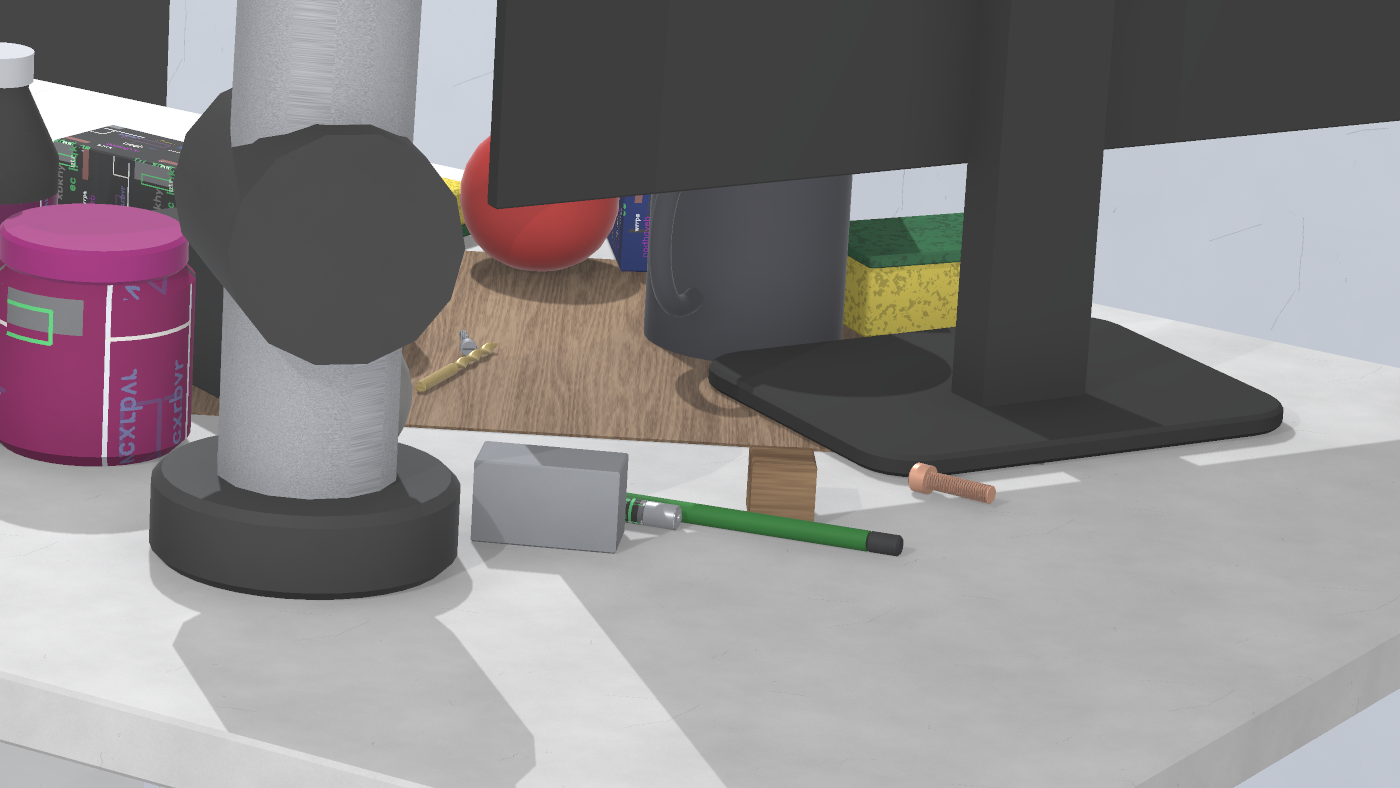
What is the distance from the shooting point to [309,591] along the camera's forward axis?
8.168ft

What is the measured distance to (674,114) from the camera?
2.671 meters

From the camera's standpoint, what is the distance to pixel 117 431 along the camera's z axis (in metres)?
2.639

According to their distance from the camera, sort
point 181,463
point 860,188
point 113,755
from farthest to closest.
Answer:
point 860,188 → point 181,463 → point 113,755

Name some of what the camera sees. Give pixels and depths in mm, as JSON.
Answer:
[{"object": "block", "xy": [549, 497], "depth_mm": 2569}, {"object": "bolt", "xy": [466, 343], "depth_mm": 2830}]

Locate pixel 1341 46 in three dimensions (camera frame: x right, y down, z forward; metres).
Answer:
(0.292, -0.158, 2.849)

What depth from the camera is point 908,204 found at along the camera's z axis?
10.751 feet

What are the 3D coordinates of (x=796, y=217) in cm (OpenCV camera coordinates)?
(4.4, -8.0, 283.1)

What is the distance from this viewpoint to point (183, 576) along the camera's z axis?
251.4cm

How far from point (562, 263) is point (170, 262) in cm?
35.8

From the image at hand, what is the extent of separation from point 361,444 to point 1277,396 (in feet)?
1.719

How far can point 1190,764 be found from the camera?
7.827 ft

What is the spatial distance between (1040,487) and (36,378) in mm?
432

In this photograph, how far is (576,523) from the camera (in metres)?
2.570

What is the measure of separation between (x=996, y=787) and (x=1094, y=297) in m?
0.926

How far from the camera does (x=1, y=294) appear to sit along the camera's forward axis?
2639mm

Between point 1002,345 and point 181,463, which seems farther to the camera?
point 1002,345

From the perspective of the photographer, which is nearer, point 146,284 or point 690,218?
point 146,284
